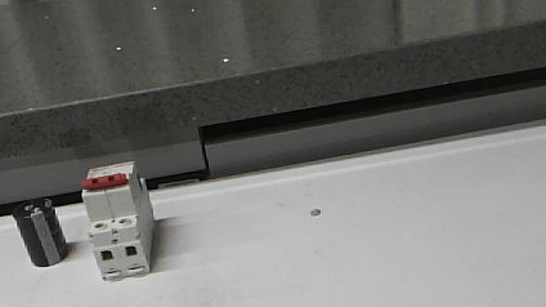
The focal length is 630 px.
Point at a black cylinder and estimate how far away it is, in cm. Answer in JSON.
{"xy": [36, 217], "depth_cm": 48.0}
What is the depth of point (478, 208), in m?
0.47
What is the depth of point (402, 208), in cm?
48.9
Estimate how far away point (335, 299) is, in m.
0.41
